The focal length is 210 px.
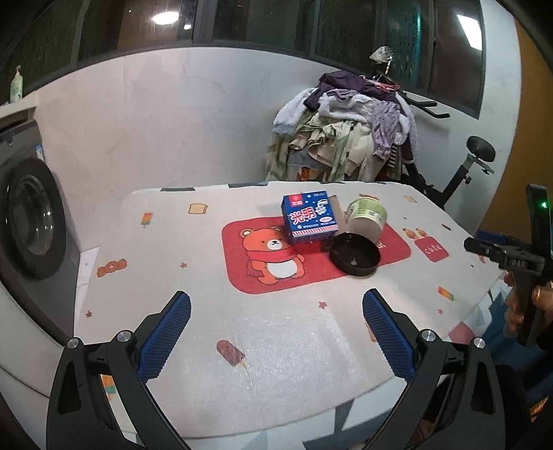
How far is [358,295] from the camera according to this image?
299mm

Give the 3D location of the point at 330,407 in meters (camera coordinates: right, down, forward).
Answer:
(0.061, 0.195, 0.168)

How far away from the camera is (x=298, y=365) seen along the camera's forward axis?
0.21 meters

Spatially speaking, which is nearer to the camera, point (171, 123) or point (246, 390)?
point (246, 390)

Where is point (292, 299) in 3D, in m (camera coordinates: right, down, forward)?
(0.024, 0.097, 0.287)

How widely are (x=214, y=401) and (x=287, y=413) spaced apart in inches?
3.09

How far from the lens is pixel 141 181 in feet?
3.06

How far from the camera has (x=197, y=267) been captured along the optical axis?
316 millimetres

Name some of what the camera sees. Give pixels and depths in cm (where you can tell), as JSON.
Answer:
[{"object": "blue carton", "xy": [309, 218], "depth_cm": 36.0}, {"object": "tipped green-and-white cup", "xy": [367, 219], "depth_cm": 35.3}, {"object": "patterned table cover", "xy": [283, 332], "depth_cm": 24.5}, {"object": "exercise bike", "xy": [472, 159]}, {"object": "washing machine", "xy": [28, 222]}, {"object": "black round lid", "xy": [354, 253], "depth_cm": 36.7}]

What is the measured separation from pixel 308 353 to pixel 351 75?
1.30 metres

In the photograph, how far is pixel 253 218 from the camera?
1.421 ft

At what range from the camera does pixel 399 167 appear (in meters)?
0.94

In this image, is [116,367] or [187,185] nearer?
[116,367]

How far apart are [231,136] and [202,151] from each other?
0.595 ft

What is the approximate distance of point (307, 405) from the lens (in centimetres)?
17.1

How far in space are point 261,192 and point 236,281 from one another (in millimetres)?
286

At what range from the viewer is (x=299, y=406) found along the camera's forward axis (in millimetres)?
169

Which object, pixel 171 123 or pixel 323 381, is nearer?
pixel 323 381
